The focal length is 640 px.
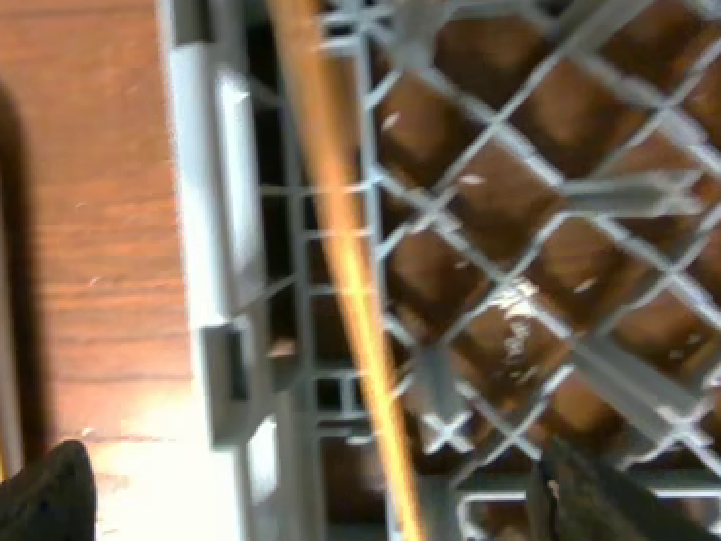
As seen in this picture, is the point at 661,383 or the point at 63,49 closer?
the point at 661,383

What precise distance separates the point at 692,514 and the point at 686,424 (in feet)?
0.367

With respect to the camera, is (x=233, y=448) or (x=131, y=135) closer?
(x=233, y=448)

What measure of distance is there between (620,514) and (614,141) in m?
0.189

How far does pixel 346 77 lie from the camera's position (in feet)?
0.761

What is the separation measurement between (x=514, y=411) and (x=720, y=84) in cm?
13.6

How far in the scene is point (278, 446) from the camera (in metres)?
0.190

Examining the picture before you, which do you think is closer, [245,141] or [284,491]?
[245,141]

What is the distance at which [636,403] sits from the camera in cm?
16.8

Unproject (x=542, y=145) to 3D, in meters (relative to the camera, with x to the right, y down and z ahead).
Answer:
(0.066, -0.046, 0.238)

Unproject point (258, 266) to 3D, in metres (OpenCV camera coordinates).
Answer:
(-0.029, -0.001, 0.177)

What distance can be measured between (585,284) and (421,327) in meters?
0.062

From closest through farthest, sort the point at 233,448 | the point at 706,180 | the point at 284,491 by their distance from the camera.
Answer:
the point at 233,448, the point at 284,491, the point at 706,180

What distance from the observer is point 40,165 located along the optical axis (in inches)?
9.78

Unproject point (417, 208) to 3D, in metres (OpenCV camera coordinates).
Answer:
(0.020, -0.023, 0.233)

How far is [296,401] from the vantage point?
215 mm

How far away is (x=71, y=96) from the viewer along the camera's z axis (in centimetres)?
24.5

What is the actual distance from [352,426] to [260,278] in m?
0.085

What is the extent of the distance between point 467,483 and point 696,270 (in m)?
0.113

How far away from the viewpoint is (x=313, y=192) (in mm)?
228

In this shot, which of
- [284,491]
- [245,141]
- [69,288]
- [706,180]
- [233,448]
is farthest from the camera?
[69,288]

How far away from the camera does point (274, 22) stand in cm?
22.2

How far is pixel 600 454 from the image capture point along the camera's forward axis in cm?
24.4
